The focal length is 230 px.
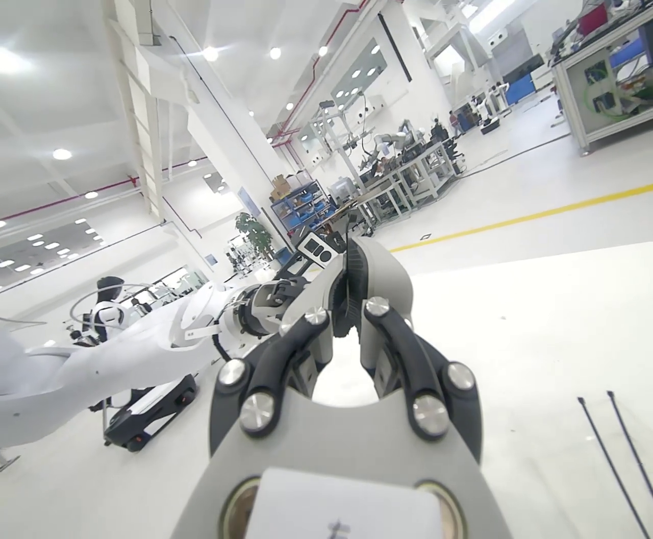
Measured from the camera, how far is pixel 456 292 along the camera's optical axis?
0.527 metres

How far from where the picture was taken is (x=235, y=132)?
4.737 meters

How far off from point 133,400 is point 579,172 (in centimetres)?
475.3

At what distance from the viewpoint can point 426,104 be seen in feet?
18.407

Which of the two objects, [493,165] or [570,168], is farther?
[493,165]

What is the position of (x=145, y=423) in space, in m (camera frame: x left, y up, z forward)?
(1.806, -1.540, 2.048)

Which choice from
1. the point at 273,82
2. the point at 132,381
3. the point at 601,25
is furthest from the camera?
the point at 273,82

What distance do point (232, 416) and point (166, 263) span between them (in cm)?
817.7

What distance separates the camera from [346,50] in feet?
18.571

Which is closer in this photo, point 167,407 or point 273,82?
point 167,407

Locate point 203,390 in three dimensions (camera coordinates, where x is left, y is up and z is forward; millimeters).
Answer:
(1521, -1473, 2430)

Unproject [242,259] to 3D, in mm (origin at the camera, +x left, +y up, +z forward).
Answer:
(2847, -198, 6204)

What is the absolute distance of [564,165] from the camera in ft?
7.785

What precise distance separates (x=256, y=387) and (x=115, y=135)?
7.769 m

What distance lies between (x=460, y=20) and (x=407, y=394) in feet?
26.344

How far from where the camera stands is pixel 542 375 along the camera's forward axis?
29.4 cm

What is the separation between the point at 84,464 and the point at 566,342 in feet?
13.686

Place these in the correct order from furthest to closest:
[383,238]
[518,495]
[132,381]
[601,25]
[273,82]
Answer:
[273,82] > [383,238] > [601,25] > [132,381] > [518,495]

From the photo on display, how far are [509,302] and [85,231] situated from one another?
28.912 ft

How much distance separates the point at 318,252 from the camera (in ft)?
1.052

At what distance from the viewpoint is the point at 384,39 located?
5.444 meters

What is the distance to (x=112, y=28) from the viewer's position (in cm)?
357.0

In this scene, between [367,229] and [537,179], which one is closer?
[537,179]
